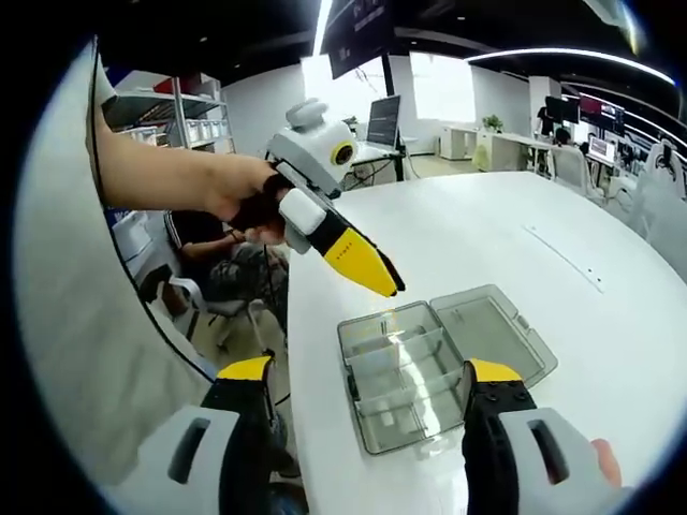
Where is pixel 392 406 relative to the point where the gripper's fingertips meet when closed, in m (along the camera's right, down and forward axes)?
(0.022, 0.099, 0.078)

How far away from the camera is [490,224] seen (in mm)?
501

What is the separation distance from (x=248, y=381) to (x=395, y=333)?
24.3 cm

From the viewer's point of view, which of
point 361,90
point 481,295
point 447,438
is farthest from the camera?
point 361,90

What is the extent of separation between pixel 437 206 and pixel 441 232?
153 mm

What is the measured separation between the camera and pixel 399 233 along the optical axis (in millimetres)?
512

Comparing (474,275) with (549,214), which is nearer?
(474,275)

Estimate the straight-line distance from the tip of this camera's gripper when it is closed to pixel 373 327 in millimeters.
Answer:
158

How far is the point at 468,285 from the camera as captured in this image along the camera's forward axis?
13.73 inches

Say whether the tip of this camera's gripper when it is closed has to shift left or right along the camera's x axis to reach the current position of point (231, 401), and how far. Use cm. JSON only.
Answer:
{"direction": "left", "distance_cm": 6.1}

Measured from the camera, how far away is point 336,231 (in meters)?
0.140

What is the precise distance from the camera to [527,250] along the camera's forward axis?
39.9cm

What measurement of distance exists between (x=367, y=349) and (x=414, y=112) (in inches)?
178.24

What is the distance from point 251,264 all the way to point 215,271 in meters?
0.229

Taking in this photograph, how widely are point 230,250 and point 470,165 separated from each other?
4085 mm

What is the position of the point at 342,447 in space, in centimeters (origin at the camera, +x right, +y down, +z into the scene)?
(-2.0, 19.6, 17.8)

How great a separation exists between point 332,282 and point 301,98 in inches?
155.50

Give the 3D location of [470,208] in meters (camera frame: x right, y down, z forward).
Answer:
(0.311, -0.151, 0.582)

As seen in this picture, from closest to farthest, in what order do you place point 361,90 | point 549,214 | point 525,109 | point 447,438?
point 447,438 < point 549,214 < point 361,90 < point 525,109

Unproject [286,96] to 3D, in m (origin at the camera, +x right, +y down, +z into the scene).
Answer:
(-1.282, -2.814, 2.933)

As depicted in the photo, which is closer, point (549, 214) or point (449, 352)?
point (449, 352)

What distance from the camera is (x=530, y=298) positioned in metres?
0.298

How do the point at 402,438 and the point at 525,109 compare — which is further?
the point at 525,109

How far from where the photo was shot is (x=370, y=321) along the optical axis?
0.276 m

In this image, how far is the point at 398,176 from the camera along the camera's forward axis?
3.329 ft

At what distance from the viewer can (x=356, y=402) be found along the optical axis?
0.180 meters

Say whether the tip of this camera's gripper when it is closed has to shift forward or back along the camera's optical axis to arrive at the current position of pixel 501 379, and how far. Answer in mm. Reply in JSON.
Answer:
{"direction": "back", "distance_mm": 53}
